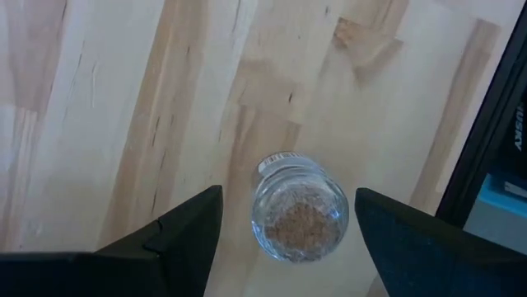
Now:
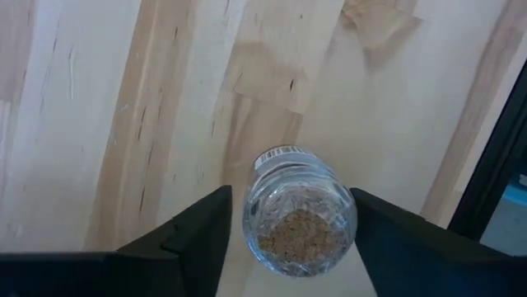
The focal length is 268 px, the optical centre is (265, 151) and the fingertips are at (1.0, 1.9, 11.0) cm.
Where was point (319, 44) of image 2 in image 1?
[315, 62]
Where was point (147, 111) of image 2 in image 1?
[161, 120]
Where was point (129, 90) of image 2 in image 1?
[145, 101]
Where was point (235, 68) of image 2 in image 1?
[240, 82]
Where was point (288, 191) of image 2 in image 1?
[290, 188]
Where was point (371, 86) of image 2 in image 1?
[360, 98]
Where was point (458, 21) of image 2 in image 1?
[434, 44]
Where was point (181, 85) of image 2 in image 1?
[192, 97]
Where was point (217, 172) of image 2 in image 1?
[224, 175]
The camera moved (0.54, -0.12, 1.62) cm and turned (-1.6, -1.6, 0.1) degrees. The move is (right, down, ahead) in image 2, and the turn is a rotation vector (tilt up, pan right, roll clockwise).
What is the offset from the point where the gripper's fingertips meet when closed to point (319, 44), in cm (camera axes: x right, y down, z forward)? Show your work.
Match in image 1: (315, 62)
Lens distortion: small
With the camera's turn undone = (315, 62) rotated by (1.6, 1.6, -0.1) degrees = (323, 53)
Parallax in y = 53 - 44 = 9 px, too small to triangulate
Estimated depth: about 13.7 cm
Right of the camera = (x - centre x) * depth / focal length = (319 - 265) * 13.7 / 268 = 2.8 cm
Down from the camera = (y - centre y) * depth / focal length = (44 - 151) * 13.7 / 268 = -5.5 cm
From the fingertips = (right, down, depth) - fingertips = (2.8, -5.5, 13.7) - (1.0, 1.9, 11.0) = (1.8, -7.4, 2.7) cm
Between the fingers? no
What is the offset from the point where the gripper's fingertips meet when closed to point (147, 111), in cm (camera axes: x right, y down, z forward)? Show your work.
Match in image 1: (161, 120)
Lens distortion: small
With the camera's turn undone = (161, 120) rotated by (1.6, 1.6, -0.1) degrees = (169, 113)
Parallax in x = 169 - 147 = 22 px
Pixels from centre = 169 - 265 = -96 px
Depth = (focal length * move right - pixels from centre * move ahead) / parallax = (268 * 0.54 - (-96) * 1.62) / 22 = (144.72 - (-155.52)) / 22 = 300.24 / 22 = 13.6 cm
Right of the camera = (x - centre x) * depth / focal length = (147 - 265) * 13.6 / 268 = -6.0 cm
Down from the camera = (y - centre y) * depth / focal length = (111 - 151) * 13.6 / 268 = -2.0 cm
From the fingertips = (right, down, depth) - fingertips = (-6.0, -2.0, 13.6) - (1.0, 1.9, 11.0) = (-7.0, -3.9, 2.6) cm
Between the fingers? no
